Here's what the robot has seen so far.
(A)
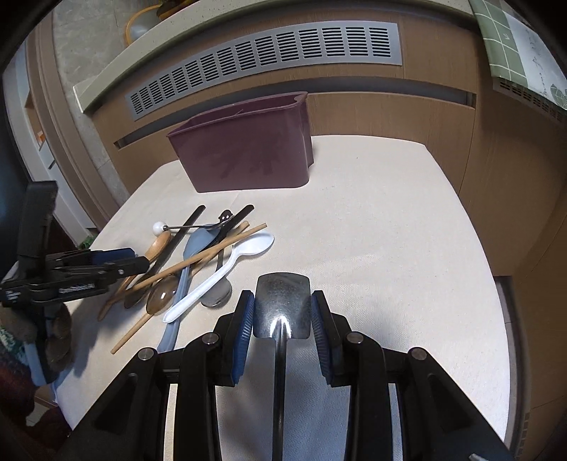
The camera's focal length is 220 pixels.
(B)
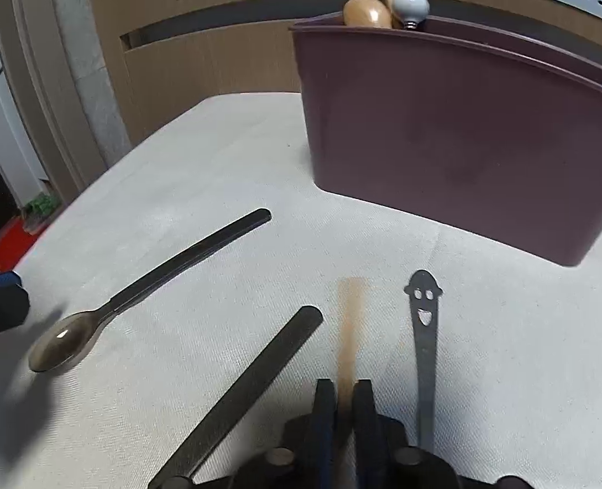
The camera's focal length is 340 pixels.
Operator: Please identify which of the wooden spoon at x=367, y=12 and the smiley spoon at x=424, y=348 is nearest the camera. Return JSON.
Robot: {"estimate": "smiley spoon"}
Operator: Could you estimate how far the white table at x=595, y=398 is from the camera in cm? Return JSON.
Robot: {"estimate_cm": 9.4}
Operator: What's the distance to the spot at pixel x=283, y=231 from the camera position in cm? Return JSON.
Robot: {"estimate_cm": 18.9}
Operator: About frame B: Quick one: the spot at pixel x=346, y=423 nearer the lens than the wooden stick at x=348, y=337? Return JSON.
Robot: {"estimate": true}
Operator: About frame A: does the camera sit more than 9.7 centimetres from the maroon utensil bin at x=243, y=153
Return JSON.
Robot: {"estimate": true}
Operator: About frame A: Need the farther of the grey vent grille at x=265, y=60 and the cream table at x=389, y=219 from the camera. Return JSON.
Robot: {"estimate": "grey vent grille"}
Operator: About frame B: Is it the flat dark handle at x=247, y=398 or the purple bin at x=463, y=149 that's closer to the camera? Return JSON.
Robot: {"estimate": "flat dark handle"}
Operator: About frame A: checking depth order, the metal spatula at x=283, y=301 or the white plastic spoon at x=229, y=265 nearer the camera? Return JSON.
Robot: {"estimate": "metal spatula"}
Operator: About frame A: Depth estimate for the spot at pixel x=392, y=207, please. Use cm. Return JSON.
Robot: {"estimate_cm": 20.8}
